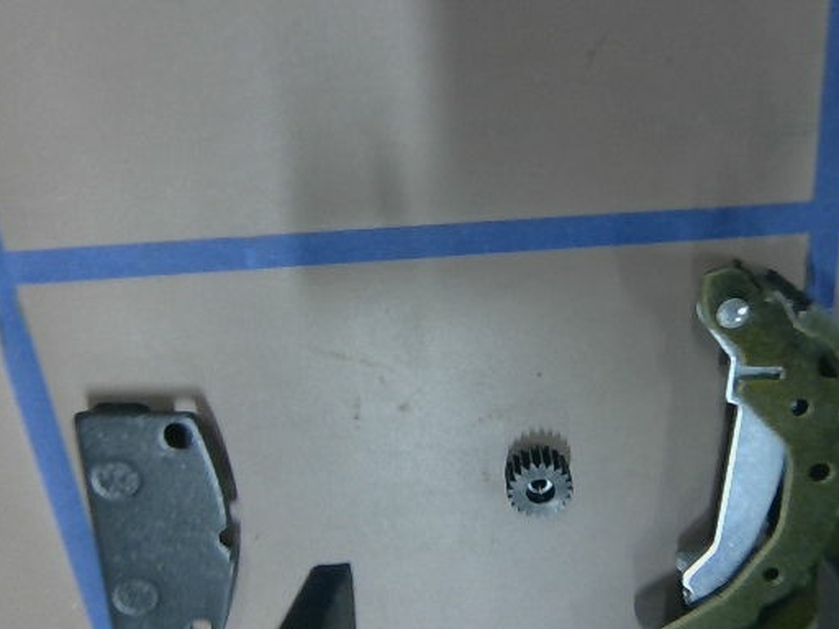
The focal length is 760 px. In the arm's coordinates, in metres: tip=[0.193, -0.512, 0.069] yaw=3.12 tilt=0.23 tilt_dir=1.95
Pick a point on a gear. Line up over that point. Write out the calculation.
Gear: pixel (538, 469)
Spot straight below the gripper: (536, 395)
Error right in the image ≈ -0.001 m
Error up in the image ≈ -0.021 m
Image right, in the arm's axes = (cos(yaw), sin(yaw)) = (cos(3.12), sin(3.12)) = (-1.000, 0.022)
Image up, in the arm's axes = (-sin(yaw), cos(yaw)) = (-0.022, -1.000)
Move = error right × image right + error up × image up = -0.001 × (-1.000, 0.022) + (-0.021) × (-0.022, -1.000) = (0.001, 0.021) m
Goal = tip + move = (0.193, -0.512) + (0.001, 0.021) = (0.194, -0.491) m
Length of the move = √(0.001² + 0.021²) = 0.021 m
Lined up already (within 0.02 m)? 0.021 ≥ 0.02, so no
